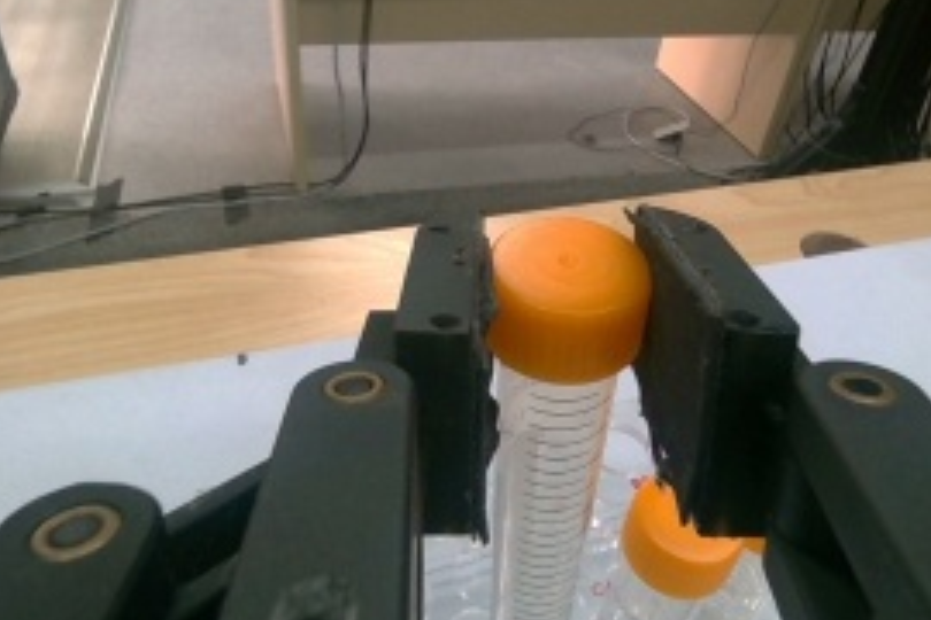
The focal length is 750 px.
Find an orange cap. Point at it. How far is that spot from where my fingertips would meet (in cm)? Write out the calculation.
Where the fingertips would meet: pixel (548, 275), depth ≈ 11.2 cm
Orange cap: pixel (684, 563), depth ≈ 12.9 cm
Forward = object depth - fingertip depth = 12.9 - 11.2 = 1.7 cm
Right of the fingertips ≈ 2.5 cm
Down from the fingertips ≈ 5.0 cm
Total distance = √(forward² + right² + down²) = √(1.7² + 2.5² + 5.0²) = 5.8 cm
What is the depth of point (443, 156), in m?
1.788
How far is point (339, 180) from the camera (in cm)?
165.6
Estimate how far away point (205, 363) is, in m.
0.314
